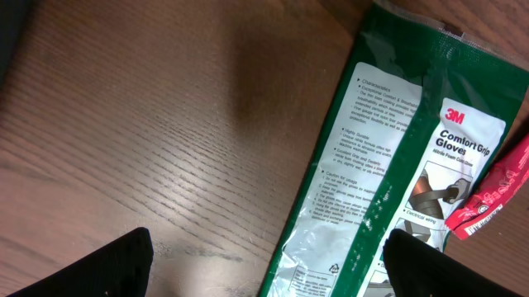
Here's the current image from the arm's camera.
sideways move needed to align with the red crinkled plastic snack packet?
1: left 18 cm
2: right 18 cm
2: right 18 cm
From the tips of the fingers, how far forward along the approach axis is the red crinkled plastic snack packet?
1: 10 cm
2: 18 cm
1: 10 cm
